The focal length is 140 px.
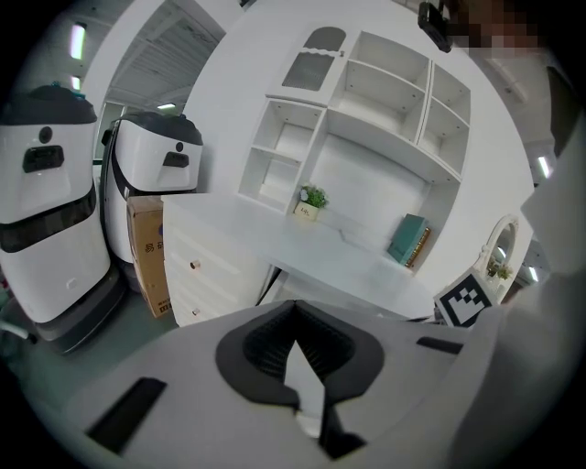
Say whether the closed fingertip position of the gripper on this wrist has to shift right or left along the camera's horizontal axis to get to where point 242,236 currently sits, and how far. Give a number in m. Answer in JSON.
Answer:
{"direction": "left", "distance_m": 0.121}

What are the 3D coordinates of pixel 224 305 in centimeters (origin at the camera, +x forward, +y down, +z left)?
(34.9, 20.5, 19.7)

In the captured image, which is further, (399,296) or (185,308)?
(185,308)

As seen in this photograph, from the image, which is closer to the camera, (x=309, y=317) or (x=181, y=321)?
(x=309, y=317)

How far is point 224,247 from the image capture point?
0.959ft

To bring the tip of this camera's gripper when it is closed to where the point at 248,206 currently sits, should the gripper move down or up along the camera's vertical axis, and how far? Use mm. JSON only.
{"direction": "up", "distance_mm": 164}

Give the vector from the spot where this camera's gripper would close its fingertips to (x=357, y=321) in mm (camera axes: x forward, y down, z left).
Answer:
(-37, 1, -32)

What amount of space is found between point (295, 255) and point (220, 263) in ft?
0.60

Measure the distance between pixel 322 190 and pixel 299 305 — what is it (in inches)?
25.25

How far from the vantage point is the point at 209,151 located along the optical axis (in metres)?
0.87

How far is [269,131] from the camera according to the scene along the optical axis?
24.35 inches

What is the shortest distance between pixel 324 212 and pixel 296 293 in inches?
20.72

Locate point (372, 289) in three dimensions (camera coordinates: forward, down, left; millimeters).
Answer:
(286, 131, -185)

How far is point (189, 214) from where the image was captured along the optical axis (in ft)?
0.96

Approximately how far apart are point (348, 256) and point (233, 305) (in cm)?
37.8

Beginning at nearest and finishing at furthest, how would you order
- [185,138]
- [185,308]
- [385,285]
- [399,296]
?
[399,296] < [385,285] < [185,308] < [185,138]

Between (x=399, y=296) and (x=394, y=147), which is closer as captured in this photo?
(x=399, y=296)

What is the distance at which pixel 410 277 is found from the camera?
0.50m

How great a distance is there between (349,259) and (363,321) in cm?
36.9

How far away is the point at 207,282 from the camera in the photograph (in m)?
0.34

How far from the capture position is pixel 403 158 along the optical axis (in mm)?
527

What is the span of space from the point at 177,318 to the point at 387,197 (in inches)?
51.12

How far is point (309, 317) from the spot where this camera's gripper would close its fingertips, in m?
0.02

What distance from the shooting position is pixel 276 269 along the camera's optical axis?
0.30 m

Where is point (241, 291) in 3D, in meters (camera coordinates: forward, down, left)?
(0.315, 0.142, 0.128)

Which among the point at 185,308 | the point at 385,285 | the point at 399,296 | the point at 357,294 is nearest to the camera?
the point at 357,294

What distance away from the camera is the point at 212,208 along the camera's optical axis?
38.3 centimetres
